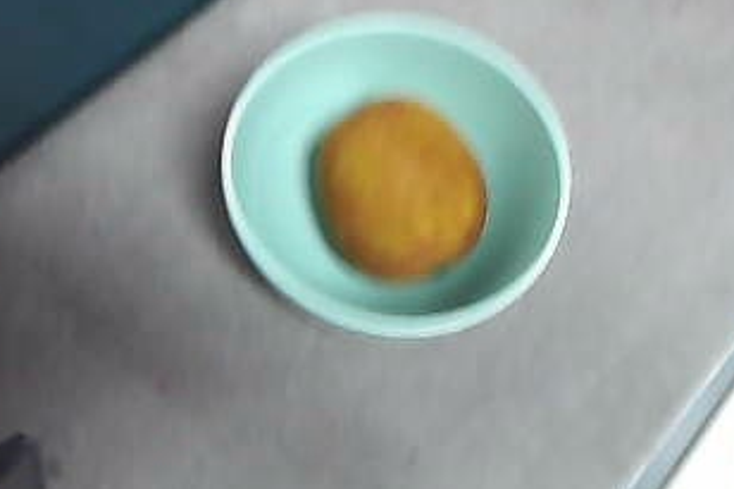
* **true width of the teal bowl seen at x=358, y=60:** 12.5cm
